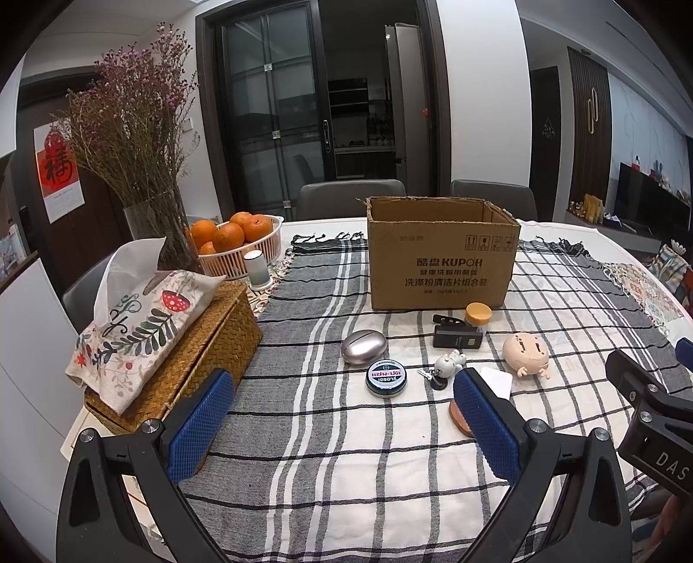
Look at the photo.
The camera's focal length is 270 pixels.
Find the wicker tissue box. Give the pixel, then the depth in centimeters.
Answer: <182, 359>, 24 centimetres
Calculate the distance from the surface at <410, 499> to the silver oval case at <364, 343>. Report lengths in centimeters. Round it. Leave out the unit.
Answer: 20
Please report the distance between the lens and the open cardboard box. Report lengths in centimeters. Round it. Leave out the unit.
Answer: 36
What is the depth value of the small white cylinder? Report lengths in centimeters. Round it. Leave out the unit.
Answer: 50
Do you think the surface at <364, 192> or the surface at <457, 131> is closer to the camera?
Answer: surface at <364, 192>
